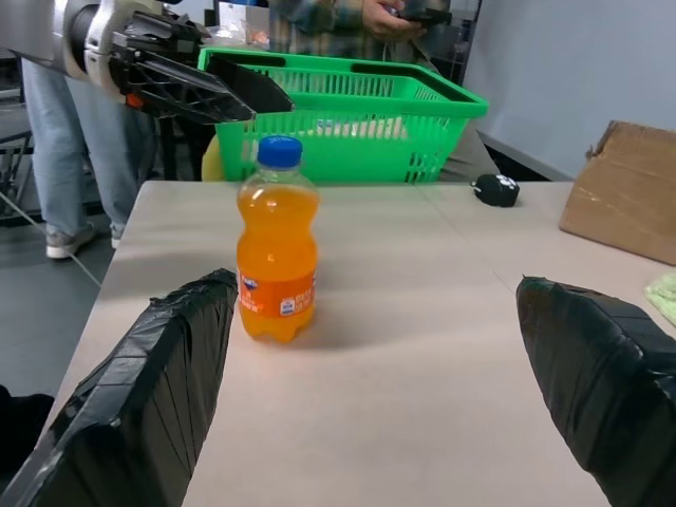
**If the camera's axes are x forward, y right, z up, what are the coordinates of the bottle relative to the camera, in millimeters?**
(287, -39, 38)

